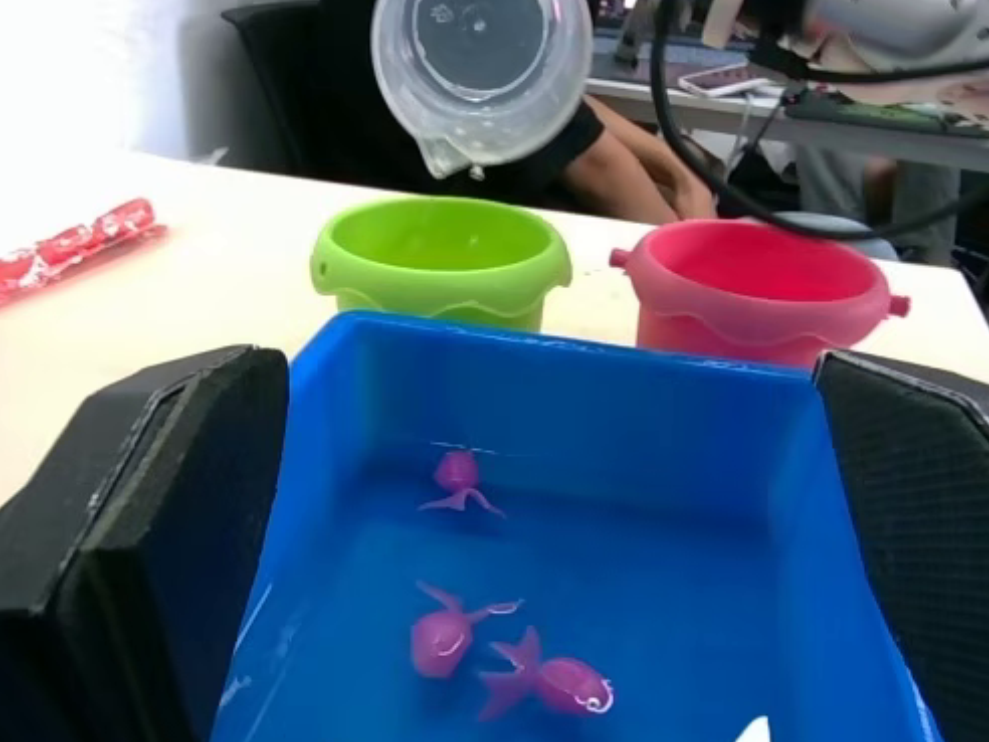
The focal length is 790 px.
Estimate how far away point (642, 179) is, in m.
1.011
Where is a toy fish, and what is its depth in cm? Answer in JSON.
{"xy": [441, 636], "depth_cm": 25.2}
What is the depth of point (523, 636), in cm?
26.1
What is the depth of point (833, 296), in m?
0.330
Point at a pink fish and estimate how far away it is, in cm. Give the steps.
Location: (571, 686)
Endpoints: (481, 674), (594, 670)
Apparent span = sqrt((594 - 481)**2 + (674 - 670)**2) = 113 px
True span ~ 3.5 cm
Depth = focal length * true span / apparent span = 790 * 3.5 / 113 = 24.5 cm
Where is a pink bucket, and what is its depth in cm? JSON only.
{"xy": [718, 266], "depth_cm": 36.5}
